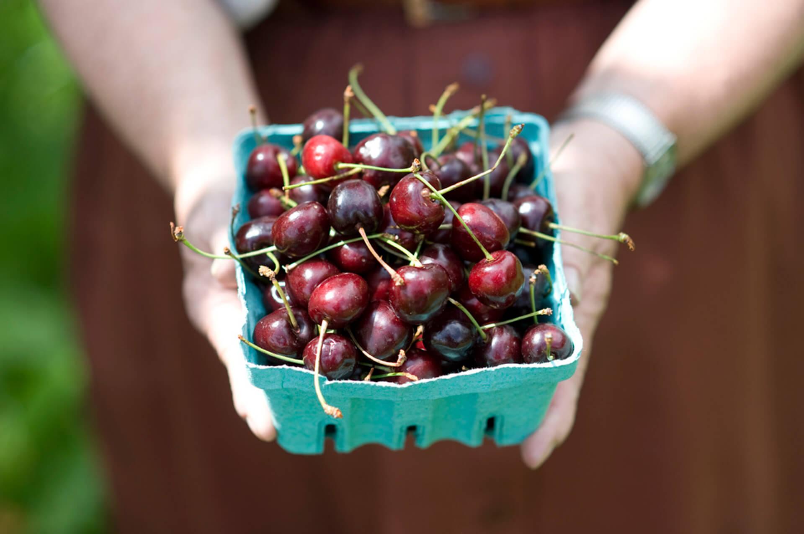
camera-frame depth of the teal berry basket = 0.363m.
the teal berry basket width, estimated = 0.116m.
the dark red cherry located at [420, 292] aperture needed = 0.021m.
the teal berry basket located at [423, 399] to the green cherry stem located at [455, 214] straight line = 0.062m.
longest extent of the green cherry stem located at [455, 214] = 0.037m.
